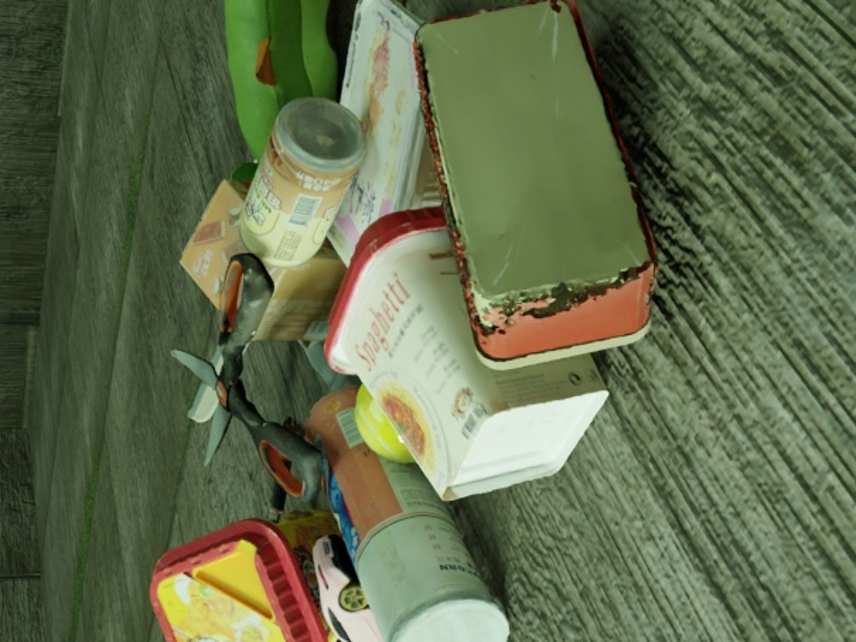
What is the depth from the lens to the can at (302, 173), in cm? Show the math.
Edges: (335, 101), (270, 268)
Real size parallel to the image plane ≈ 11.5 cm
Apparent size = sqrt((335 - 270)^2 + (268 - 101)^2) = 179 px
Focal length ≈ 1300 px
Depth = focal length * real size / apparent size = 1300 * 11.5 / 179 = 83.5 cm
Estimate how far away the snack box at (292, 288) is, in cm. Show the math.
Edges: (197, 224), (327, 318)
Real size parallel to the image plane ≈ 11.8 cm
Apparent size = sqrt((327 - 197)^2 + (318 - 224)^2) = 160 px
Depth = focal length * real size / apparent size = 1300 * 11.8 / 160 = 95.9 cm
